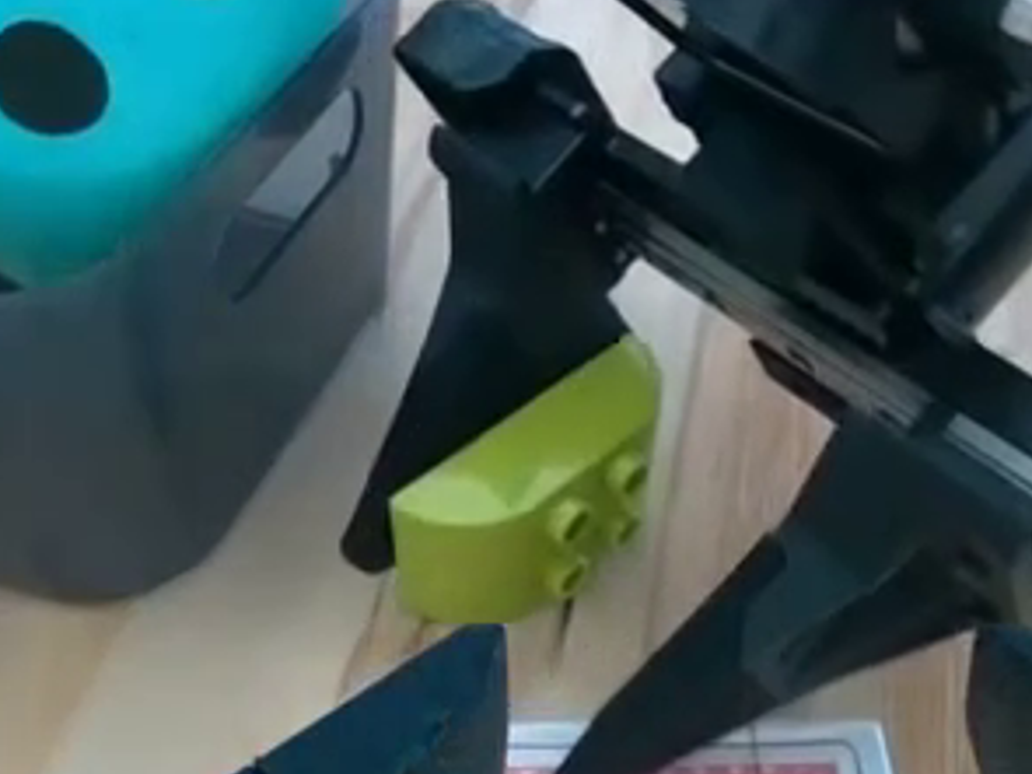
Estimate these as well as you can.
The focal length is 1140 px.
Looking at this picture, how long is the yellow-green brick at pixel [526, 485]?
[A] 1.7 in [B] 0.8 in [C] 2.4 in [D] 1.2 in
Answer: C
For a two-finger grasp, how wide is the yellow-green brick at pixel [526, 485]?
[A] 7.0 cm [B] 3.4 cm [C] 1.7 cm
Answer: B
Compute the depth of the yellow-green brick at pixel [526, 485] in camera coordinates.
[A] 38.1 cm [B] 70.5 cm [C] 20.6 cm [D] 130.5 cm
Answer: C
